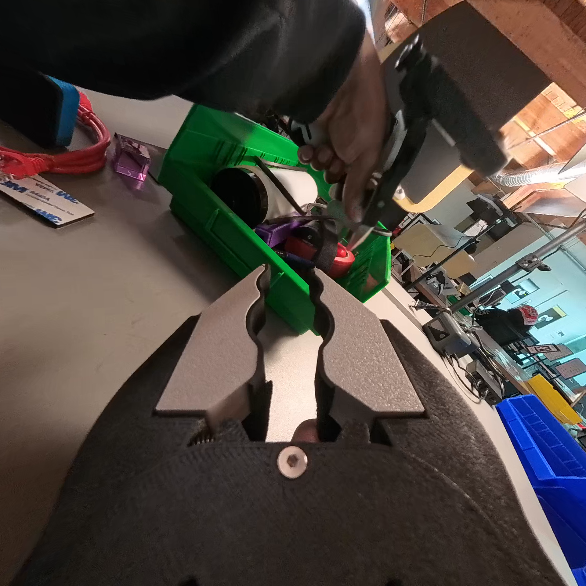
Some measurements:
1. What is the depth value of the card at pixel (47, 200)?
6.5 inches, roughly.
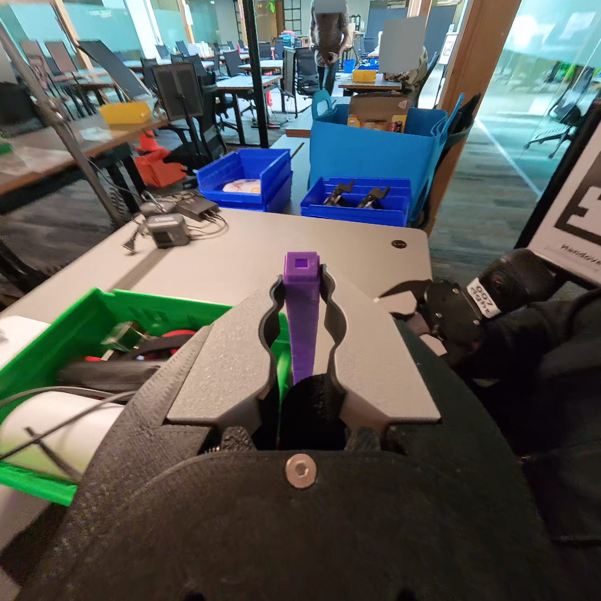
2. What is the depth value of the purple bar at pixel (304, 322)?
6.4 inches, roughly.
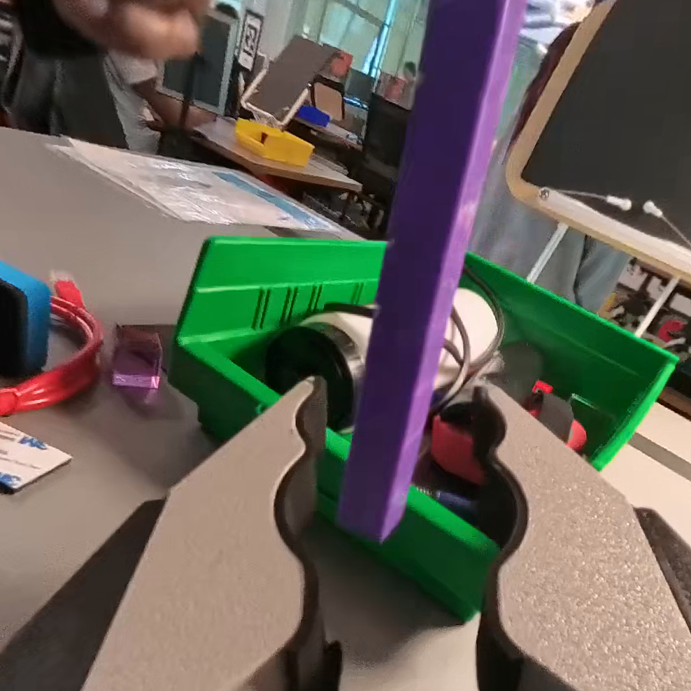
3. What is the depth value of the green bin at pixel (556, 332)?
18.2 inches, roughly.
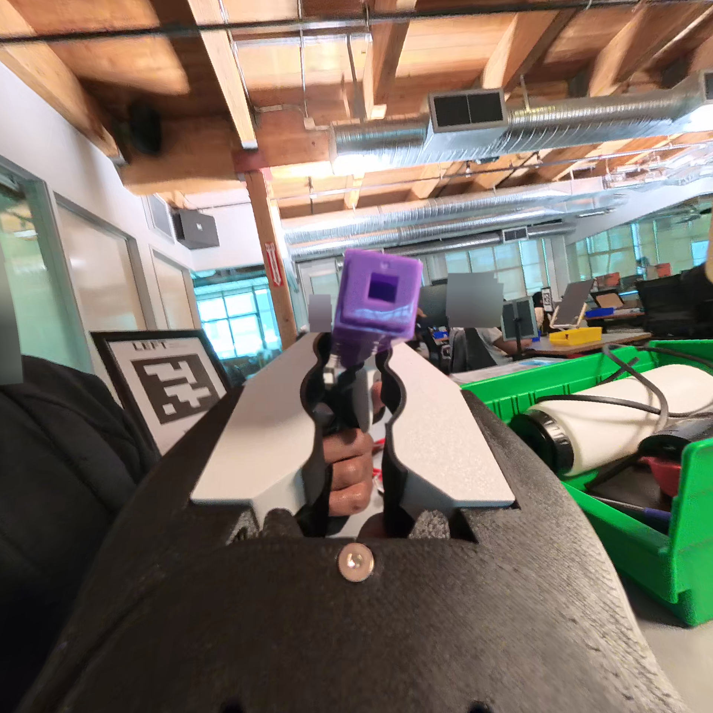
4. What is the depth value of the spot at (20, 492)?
7.6 inches, roughly.
